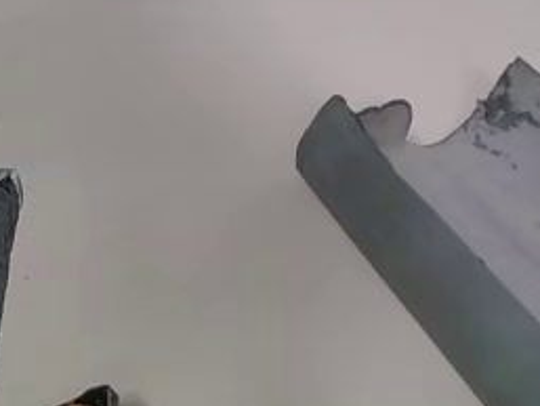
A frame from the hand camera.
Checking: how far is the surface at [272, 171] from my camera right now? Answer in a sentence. The range from the camera to the surface at [272, 171] is 34.0cm.
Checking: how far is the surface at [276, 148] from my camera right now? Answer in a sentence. The range from the camera to the surface at [276, 148] is 35.2cm.
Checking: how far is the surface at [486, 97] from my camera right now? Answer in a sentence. The range from the camera to the surface at [486, 97] is 41.3cm.
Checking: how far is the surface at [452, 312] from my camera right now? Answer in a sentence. The range from the camera to the surface at [452, 312] is 27.6cm.
